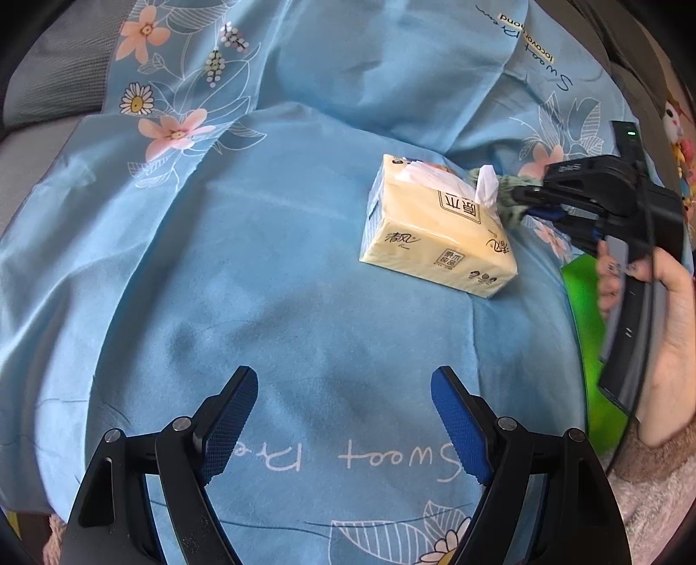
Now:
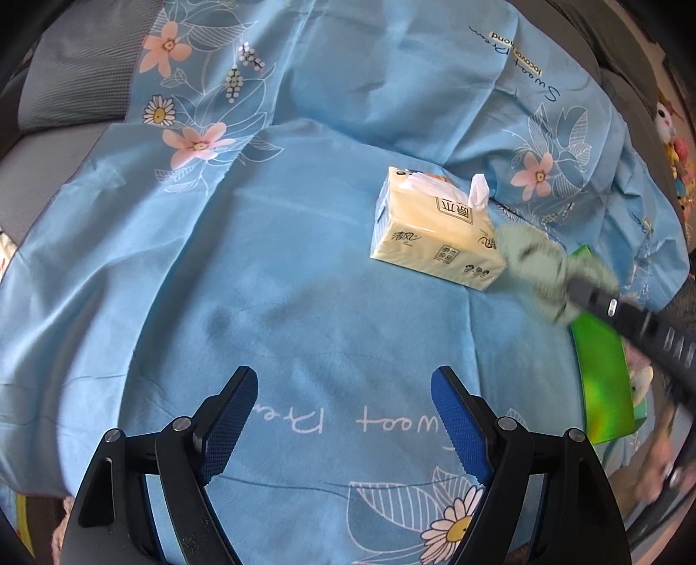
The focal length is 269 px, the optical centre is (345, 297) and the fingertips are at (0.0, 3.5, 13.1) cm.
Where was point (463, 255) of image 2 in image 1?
[468, 260]
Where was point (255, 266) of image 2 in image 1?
[225, 273]
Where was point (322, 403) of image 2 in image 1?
[300, 437]
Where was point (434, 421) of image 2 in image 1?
[428, 452]
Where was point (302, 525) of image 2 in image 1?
[280, 562]
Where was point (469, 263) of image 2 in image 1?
[475, 269]
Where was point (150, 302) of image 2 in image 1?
[110, 319]
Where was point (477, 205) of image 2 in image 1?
[486, 201]
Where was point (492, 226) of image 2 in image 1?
[501, 226]
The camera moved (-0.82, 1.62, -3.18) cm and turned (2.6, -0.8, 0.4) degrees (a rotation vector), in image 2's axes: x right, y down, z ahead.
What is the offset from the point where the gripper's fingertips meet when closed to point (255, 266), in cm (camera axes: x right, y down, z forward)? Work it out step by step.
In image 1: (225, 273)
Lens distortion: too large to triangulate
Depth ≈ 19.8 cm
Right of the camera ≈ -6.9 cm
Down from the camera ≈ -2.4 cm
From the fingertips = (right, down, depth) − fingertips = (-6.9, -2.4, 19.8) − (0.0, 3.5, 13.1) = (-6.9, -5.9, 6.7) cm
Would closing now pinch that exact spot? no
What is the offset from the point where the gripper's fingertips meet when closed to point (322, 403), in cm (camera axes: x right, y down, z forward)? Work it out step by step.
In image 1: (300, 437)
Lens distortion: too large to triangulate
Depth ≈ 16.1 cm
Right of the camera ≈ -1.5 cm
Down from the camera ≈ 6.8 cm
From the fingertips = (right, down, depth) − fingertips = (-1.5, 6.8, 16.1) − (0.0, 3.5, 13.1) = (-1.5, 3.3, 3.0) cm
Would closing now pinch that exact spot? no
